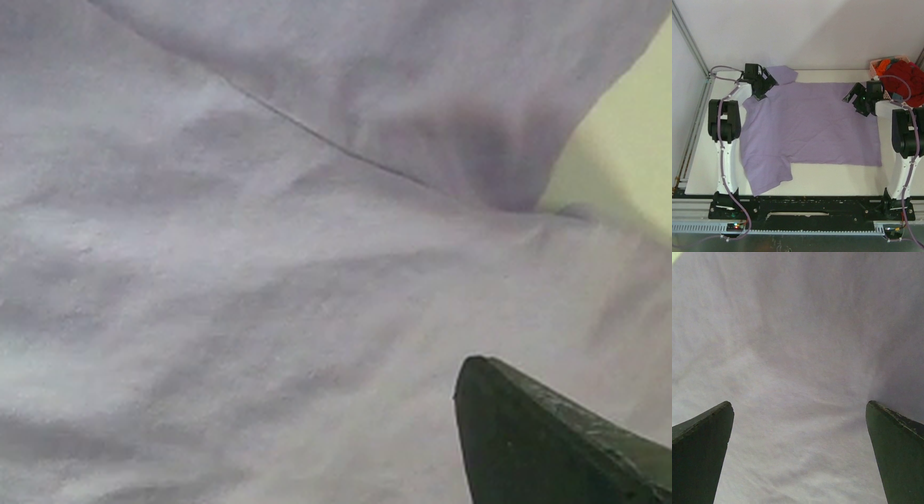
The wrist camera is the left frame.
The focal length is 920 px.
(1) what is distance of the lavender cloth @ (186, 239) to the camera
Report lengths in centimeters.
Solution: That's 17.6 cm.
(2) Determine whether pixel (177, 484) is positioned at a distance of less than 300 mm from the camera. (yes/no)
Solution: yes
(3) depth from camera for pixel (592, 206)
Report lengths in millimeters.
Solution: Its depth is about 271 mm.
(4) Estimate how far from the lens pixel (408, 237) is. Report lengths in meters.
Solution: Looks like 0.221 m.
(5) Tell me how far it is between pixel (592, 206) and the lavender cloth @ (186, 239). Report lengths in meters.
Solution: roughly 0.138 m
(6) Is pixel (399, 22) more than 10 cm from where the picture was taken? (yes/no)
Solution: yes
